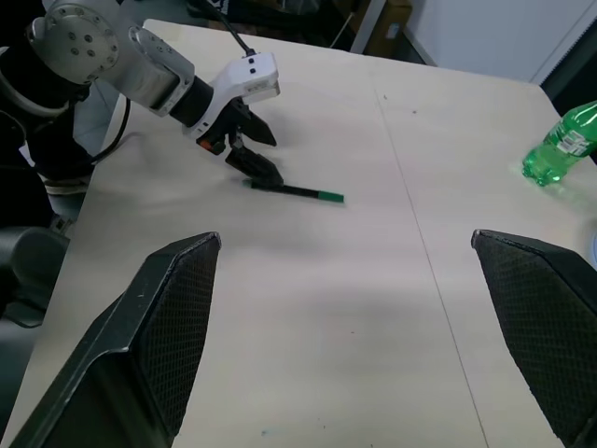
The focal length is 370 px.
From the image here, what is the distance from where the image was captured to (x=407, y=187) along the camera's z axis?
20.51 inches

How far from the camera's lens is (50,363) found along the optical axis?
30.6cm

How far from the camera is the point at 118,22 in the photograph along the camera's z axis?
298 mm

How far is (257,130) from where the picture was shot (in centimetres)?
44.7

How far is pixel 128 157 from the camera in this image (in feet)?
1.439

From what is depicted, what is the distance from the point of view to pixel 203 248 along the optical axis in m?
0.092

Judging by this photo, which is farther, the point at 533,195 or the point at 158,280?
the point at 533,195

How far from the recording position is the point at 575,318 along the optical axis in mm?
66

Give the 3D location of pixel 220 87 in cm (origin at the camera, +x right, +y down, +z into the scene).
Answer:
(-7.5, -14.0, 37.7)

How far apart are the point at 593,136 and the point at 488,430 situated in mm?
439

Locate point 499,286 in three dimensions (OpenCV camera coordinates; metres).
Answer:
(0.051, 0.016, 0.091)

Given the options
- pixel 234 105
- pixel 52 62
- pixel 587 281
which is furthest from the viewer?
pixel 234 105

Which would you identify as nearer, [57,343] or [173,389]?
[173,389]

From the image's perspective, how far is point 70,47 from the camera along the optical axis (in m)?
0.288

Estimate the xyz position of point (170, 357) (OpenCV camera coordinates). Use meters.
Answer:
(-0.023, 0.025, 0.068)

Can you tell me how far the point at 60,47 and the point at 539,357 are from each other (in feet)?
1.174

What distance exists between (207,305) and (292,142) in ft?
1.470

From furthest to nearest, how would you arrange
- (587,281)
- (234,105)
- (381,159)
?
(381,159) > (234,105) > (587,281)

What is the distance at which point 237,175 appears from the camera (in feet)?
1.503

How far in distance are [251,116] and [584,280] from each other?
394 mm

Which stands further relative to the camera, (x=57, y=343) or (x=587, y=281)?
(x=57, y=343)

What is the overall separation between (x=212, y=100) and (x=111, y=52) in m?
0.106

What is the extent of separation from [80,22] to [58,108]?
8.9cm
